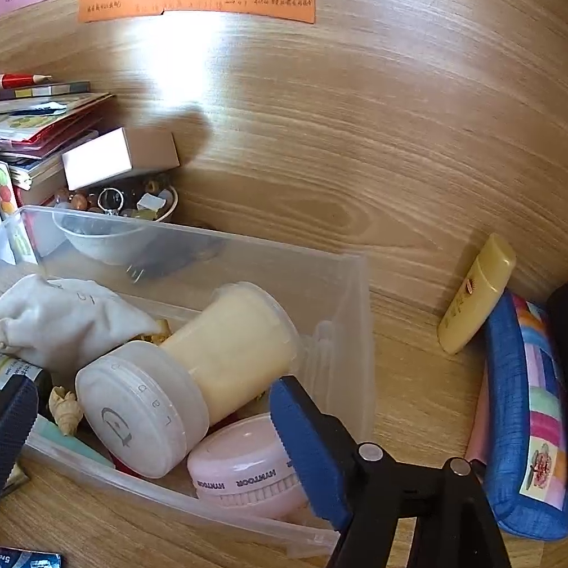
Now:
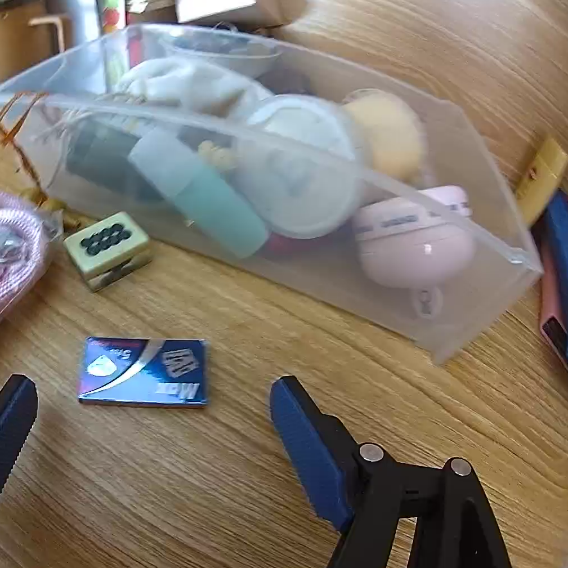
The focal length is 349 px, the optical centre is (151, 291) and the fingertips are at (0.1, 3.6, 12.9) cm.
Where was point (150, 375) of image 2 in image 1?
out of view
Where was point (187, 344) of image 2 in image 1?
[46, 556]
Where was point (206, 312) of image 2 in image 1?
[69, 526]
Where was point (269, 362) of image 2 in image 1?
[116, 567]
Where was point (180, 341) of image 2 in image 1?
[41, 554]
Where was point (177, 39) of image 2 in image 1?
[62, 220]
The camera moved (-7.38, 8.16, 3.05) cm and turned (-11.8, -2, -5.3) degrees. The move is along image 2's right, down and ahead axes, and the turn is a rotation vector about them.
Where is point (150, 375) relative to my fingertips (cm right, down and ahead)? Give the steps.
Same point in image 1: out of view, so can't triangulate
Estimated depth ≈ 12.7 cm
Right of the camera = (x - centre x) · depth / focal length = (150 - 151) · 12.7 / 349 = 0.0 cm
Down from the camera = (y - centre y) · depth / focal length = (375 - 291) · 12.7 / 349 = 3.1 cm
From the fingertips = (right, down, depth) - fingertips = (0.0, 3.1, 12.7) - (0.1, 3.6, 12.9) = (-0.1, -0.5, -0.2) cm
Between the fingers? yes
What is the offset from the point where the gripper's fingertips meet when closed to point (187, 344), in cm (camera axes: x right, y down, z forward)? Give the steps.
Same point in image 1: (46, 556)
Lens distortion: too large to triangulate
Estimated depth ≈ 13.4 cm
Right of the camera = (x - centre x) · depth / focal length = (187 - 151) · 13.4 / 349 = 1.4 cm
Down from the camera = (y - centre y) · depth / focal length = (344 - 291) · 13.4 / 349 = 2.0 cm
From the fingertips = (right, down, depth) - fingertips = (1.4, 2.0, 13.4) - (0.1, 3.6, 12.9) = (1.3, -1.6, 0.5) cm
Between the fingers? maybe
